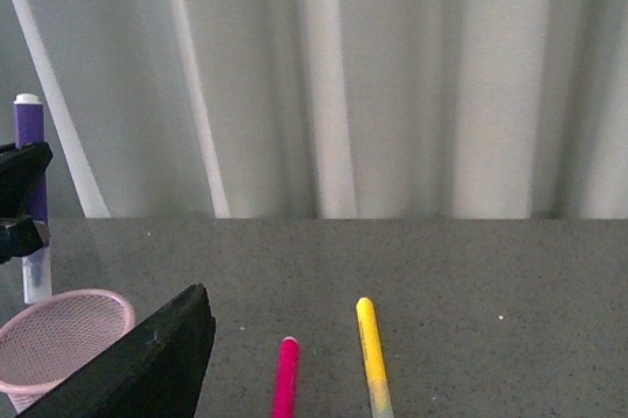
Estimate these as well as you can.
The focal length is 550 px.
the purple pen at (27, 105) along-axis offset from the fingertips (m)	0.25
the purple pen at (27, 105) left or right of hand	left
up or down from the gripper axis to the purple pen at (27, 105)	down
